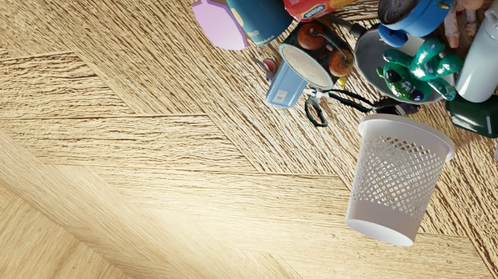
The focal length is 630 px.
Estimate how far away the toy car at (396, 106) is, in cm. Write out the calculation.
Edge pixels: (372, 104), (419, 108)
Physical size ≈ 8.9 cm
Size in the image = √((419 - 372)² + (108 - 104)²) = 47 px
Distance = focal length · physical size / size in the image = 630 · 8.9 / 47 = 119.3 cm
